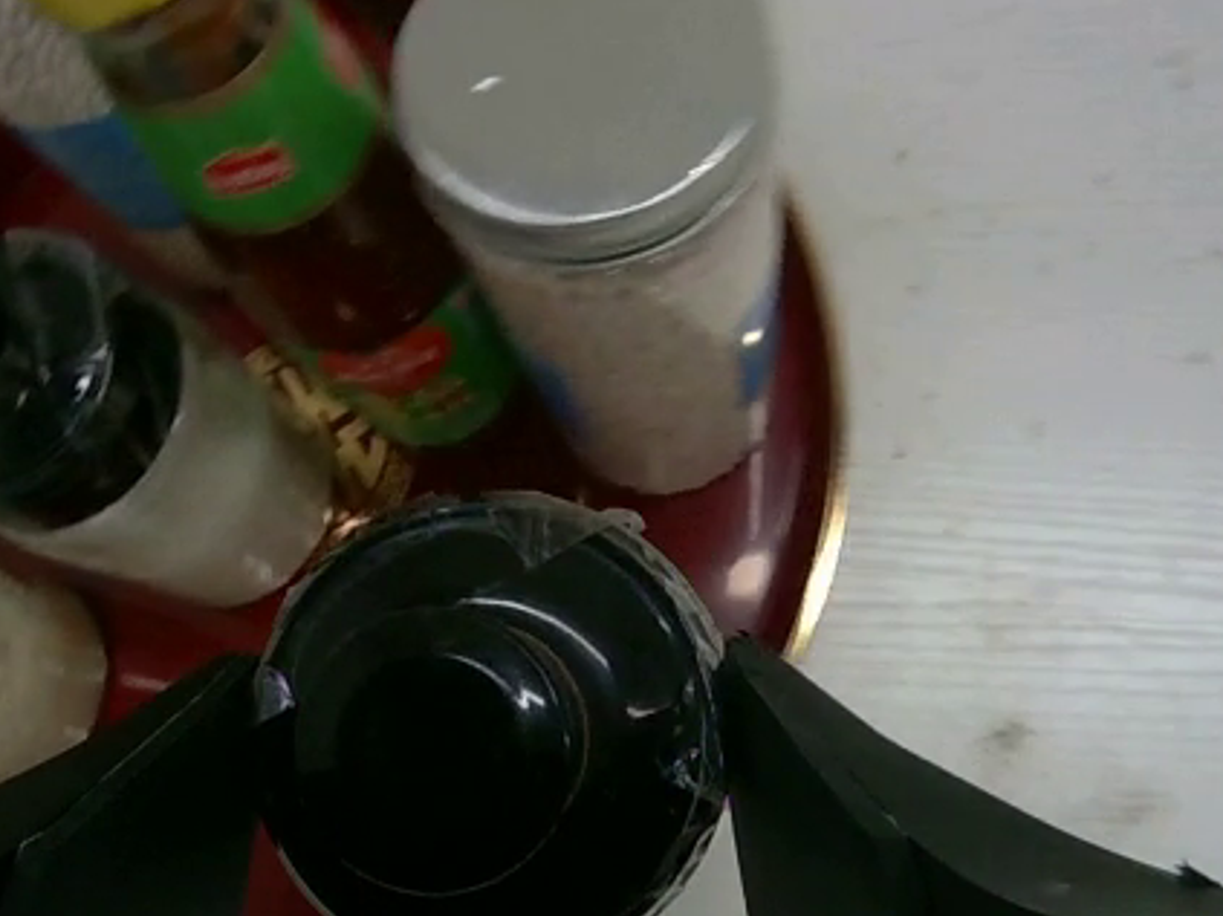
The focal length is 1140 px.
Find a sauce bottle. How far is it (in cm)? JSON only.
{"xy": [252, 105], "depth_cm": 17.4}
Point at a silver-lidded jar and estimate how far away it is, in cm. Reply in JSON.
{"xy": [588, 67], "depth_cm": 16.8}
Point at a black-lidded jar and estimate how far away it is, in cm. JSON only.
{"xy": [498, 764], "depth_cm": 12.4}
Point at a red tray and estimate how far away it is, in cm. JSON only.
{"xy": [753, 538], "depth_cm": 29.7}
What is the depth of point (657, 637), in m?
0.13
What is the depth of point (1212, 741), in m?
0.27
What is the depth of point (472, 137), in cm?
17.0
